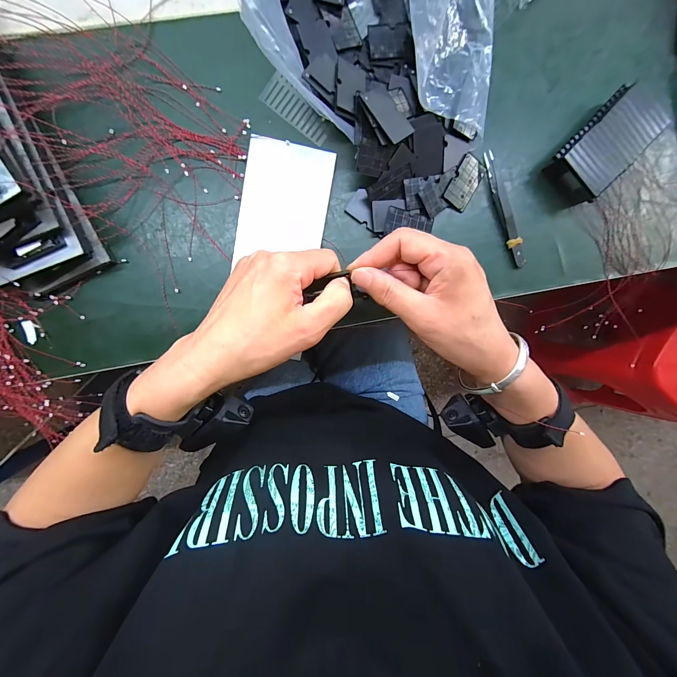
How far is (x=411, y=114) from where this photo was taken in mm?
268

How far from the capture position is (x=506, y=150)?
0.969 ft

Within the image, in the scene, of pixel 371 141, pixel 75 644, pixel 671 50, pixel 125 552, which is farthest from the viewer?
pixel 671 50

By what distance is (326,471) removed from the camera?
0.267 m

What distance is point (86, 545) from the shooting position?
208 mm

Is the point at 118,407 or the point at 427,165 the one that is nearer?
the point at 118,407

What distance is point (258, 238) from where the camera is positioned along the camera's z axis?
0.284 metres

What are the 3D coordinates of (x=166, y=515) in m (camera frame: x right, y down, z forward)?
(-0.140, 0.144, 0.239)

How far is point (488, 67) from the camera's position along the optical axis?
0.895ft

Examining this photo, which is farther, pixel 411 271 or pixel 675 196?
pixel 675 196

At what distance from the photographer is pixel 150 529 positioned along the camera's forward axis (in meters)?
0.228

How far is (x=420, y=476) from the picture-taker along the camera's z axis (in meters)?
0.259

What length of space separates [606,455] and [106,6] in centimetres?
59.9

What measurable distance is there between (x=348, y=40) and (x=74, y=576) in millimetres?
471

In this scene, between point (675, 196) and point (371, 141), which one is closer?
point (371, 141)

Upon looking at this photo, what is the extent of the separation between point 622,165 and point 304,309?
0.336m

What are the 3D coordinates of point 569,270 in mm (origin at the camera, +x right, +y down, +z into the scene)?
(245, -72, 312)

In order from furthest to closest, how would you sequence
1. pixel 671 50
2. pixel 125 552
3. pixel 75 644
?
pixel 671 50 > pixel 125 552 > pixel 75 644

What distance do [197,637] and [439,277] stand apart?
0.854 feet

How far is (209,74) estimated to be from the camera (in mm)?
272

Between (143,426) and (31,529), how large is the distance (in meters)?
0.116

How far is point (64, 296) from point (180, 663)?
0.992 feet

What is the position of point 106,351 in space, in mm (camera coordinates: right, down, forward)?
(-224, 13, 284)
